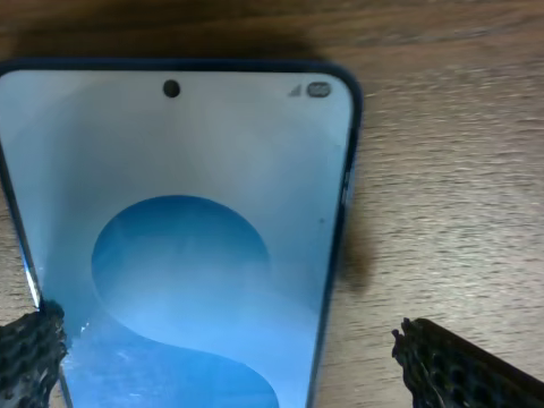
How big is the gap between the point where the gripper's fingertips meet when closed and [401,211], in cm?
5.4

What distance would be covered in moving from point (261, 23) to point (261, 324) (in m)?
0.072

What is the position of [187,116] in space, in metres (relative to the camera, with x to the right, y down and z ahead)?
(-0.017, -0.017, 0.071)

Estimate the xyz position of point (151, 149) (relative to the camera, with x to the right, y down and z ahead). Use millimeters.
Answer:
(-25, -11, 73)

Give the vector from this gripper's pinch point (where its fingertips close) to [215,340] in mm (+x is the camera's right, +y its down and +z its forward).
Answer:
(-5, 2, 2)

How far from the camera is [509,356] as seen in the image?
0.424 feet

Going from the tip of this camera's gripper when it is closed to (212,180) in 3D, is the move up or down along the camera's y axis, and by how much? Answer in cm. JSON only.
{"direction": "up", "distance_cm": 3.9}

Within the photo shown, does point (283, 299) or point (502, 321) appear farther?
point (502, 321)

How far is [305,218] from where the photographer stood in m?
0.085

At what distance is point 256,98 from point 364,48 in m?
0.028

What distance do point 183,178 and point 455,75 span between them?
0.212 ft

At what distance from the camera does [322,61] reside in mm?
81

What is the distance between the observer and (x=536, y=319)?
123 mm

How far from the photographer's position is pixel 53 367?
3.23 inches

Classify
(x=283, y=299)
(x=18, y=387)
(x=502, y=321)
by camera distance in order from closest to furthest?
1. (x=18, y=387)
2. (x=283, y=299)
3. (x=502, y=321)

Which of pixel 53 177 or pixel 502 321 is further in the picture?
pixel 502 321

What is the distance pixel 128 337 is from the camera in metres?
0.093

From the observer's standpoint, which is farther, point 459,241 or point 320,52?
point 459,241

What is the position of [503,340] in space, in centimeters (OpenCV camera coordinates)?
(7.5, 4.4, 12.6)

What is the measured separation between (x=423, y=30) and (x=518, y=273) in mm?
77

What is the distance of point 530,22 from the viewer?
0.083 m

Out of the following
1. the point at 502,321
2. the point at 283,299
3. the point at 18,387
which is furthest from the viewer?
the point at 502,321

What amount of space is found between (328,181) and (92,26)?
2.31 inches

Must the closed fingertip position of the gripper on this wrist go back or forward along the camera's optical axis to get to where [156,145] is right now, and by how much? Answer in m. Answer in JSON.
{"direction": "back", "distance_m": 0.022}

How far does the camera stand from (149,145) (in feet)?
0.239

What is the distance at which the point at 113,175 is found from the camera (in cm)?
7.5

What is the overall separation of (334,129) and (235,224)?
0.098ft
